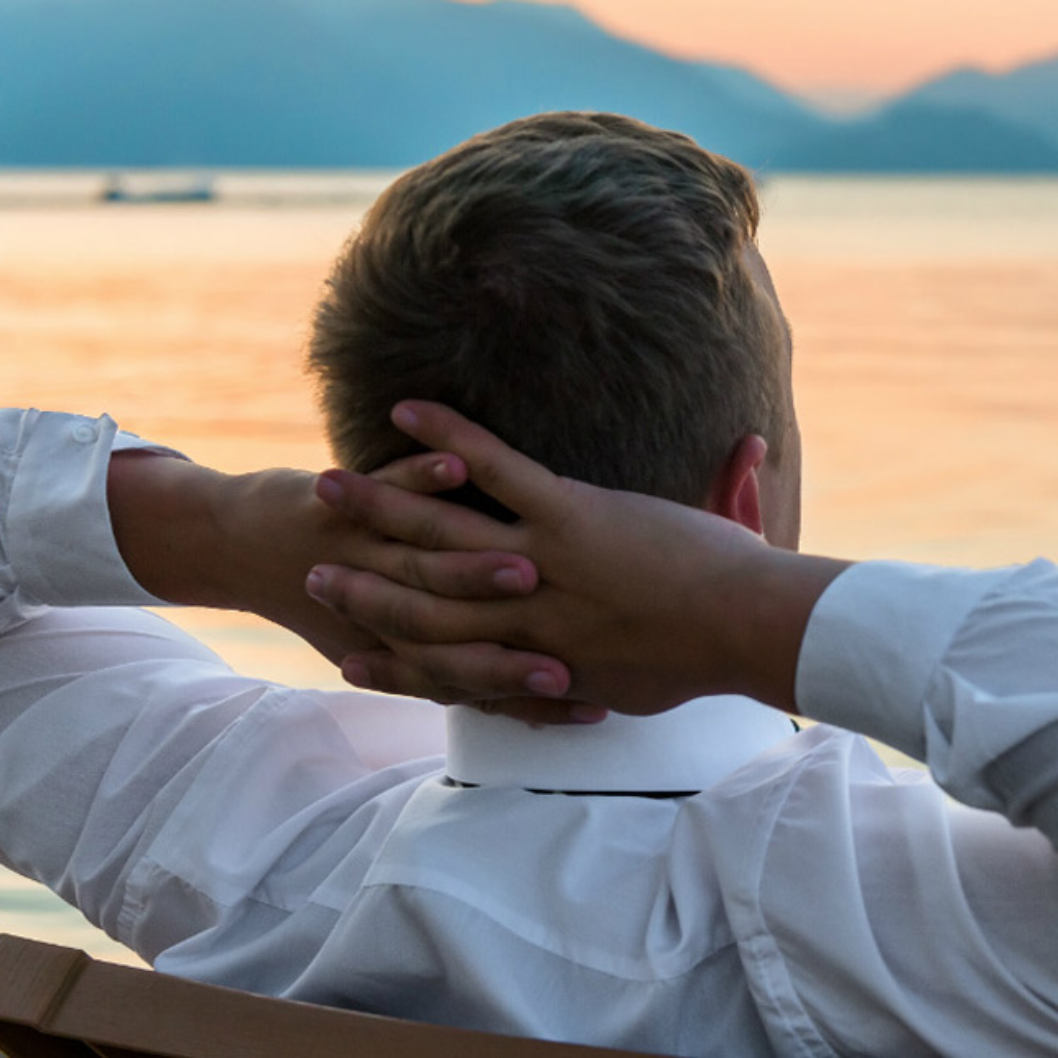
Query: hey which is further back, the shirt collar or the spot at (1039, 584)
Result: The shirt collar
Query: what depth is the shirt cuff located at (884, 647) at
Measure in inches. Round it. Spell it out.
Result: Thirty-six inches
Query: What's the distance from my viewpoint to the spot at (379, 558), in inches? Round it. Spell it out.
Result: Forty inches
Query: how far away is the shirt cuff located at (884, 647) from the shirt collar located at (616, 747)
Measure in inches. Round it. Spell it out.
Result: Eight inches
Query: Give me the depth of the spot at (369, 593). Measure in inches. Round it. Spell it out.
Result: Forty inches
